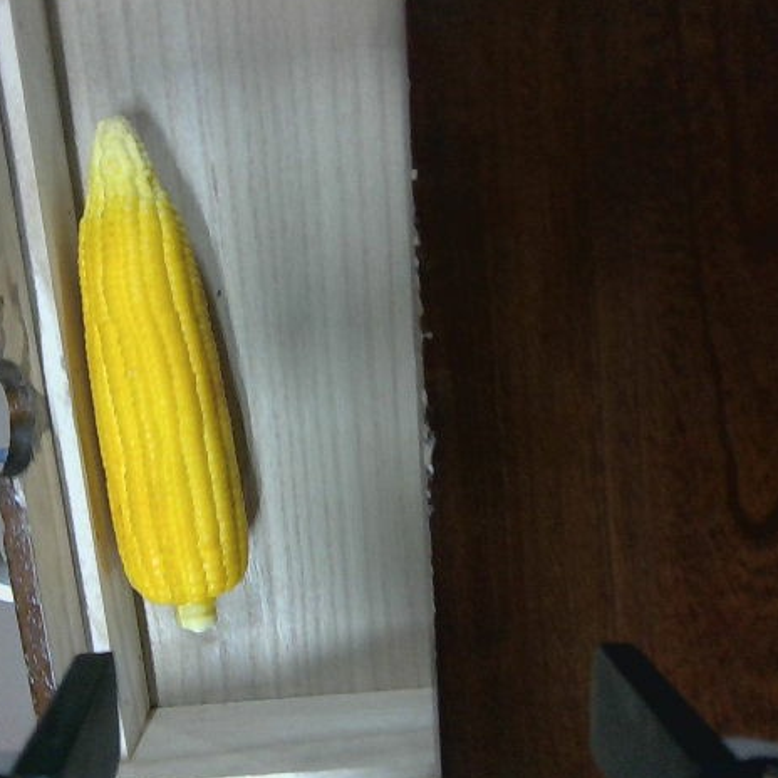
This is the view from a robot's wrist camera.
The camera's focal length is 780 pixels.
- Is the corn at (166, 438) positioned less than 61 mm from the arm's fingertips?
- No.
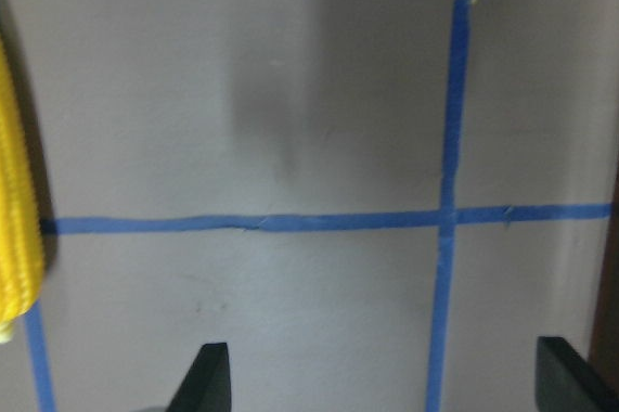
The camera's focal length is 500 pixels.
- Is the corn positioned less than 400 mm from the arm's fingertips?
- Yes.
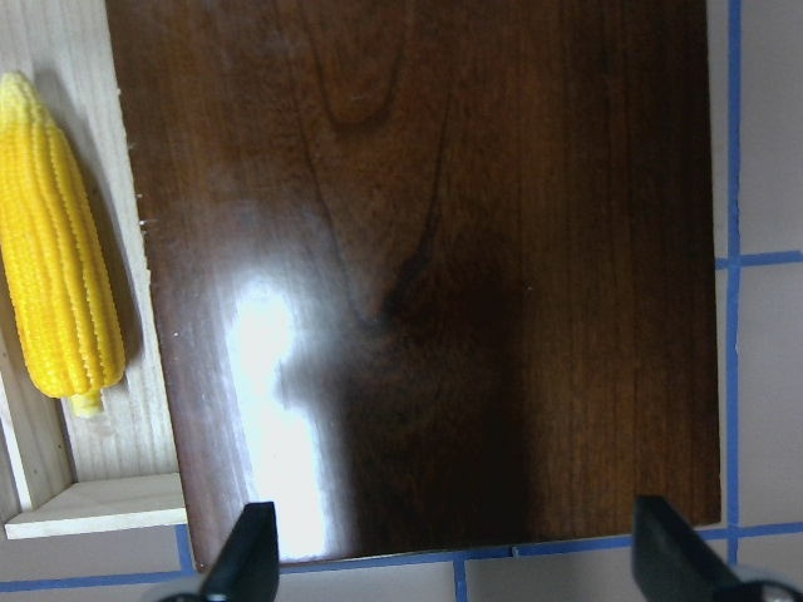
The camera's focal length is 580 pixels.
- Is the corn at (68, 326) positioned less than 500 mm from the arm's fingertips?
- Yes.
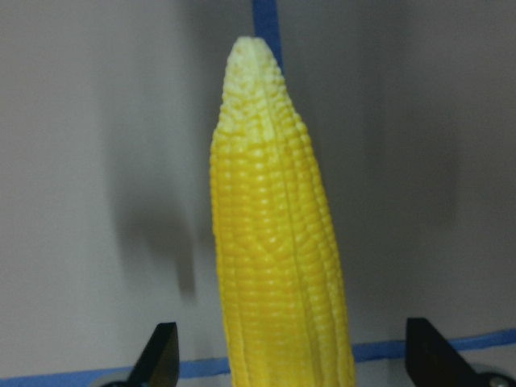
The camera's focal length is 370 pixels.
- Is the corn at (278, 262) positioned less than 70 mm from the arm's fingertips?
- Yes.
